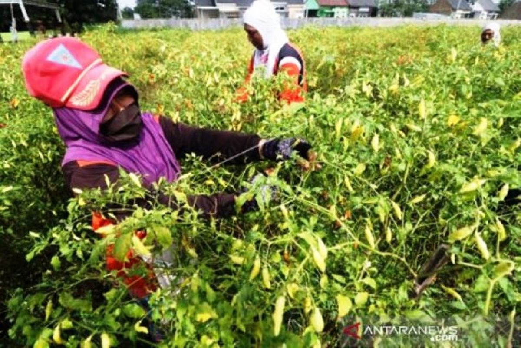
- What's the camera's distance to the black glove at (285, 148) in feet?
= 4.5
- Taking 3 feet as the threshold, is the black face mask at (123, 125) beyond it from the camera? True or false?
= True
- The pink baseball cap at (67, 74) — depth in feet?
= 4.7
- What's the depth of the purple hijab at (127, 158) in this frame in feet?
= 5.0
